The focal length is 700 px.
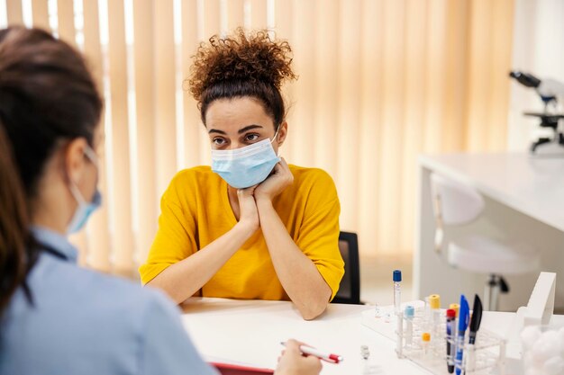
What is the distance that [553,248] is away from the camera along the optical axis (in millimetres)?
2955

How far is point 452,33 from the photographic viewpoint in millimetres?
3498

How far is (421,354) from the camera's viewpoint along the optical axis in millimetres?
1318

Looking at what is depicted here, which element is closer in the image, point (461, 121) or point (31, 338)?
point (31, 338)

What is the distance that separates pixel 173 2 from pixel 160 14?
8 centimetres

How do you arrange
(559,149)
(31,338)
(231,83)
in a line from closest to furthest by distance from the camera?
(31,338)
(231,83)
(559,149)

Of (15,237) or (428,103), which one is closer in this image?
(15,237)

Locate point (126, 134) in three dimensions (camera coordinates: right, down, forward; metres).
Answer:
(-0.73, -0.25, 3.28)

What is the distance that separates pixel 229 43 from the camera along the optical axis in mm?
1747

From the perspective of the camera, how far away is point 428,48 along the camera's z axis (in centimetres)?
349

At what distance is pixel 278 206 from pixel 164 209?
0.96 ft

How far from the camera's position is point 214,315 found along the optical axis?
5.16ft

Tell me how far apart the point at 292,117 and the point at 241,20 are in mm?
522

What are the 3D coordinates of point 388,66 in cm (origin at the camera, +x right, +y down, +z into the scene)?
(53, -60, 346)

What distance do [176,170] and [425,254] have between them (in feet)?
4.08

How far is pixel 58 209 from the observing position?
79 cm

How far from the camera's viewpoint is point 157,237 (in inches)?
68.2

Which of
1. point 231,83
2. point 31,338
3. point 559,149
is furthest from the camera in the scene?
point 559,149

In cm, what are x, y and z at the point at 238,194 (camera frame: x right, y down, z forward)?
(-11, 2, 176)

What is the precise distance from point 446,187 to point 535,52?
4.46 feet

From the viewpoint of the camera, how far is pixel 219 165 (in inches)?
67.2

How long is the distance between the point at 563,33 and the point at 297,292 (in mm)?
2516

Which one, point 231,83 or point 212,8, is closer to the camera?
point 231,83
